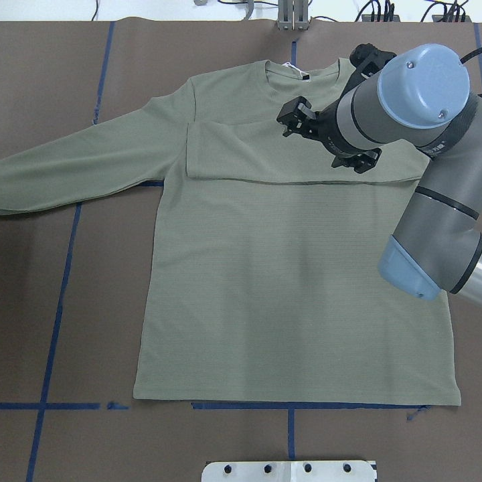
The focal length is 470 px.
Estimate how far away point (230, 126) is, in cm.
92.9
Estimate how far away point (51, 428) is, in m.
0.74
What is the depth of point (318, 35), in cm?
102.5
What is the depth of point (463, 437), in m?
0.74
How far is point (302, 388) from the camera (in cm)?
76.1
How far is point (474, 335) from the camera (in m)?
0.80
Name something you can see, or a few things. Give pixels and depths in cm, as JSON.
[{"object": "aluminium frame post", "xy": [292, 15], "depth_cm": 99.1}]
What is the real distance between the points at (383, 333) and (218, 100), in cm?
57.3
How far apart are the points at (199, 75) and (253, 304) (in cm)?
50.0
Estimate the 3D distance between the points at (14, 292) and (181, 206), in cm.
32.4
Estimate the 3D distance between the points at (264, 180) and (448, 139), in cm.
47.5
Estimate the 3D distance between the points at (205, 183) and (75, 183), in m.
0.25
